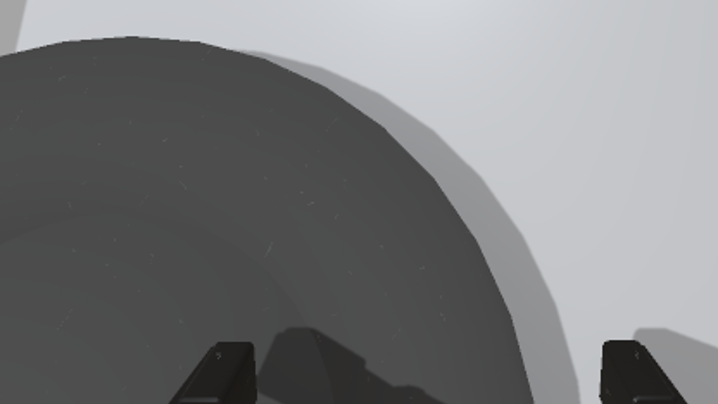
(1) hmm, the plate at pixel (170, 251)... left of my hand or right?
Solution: left
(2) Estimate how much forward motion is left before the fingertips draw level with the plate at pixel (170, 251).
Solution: 2.7cm
